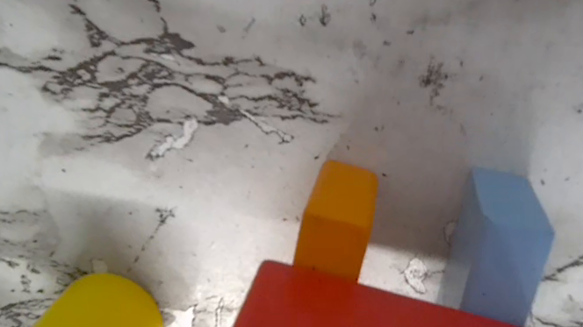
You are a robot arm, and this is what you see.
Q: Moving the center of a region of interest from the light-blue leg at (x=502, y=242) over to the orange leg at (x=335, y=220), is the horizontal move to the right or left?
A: left
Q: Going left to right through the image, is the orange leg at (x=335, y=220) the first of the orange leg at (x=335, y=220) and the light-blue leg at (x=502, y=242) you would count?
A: yes
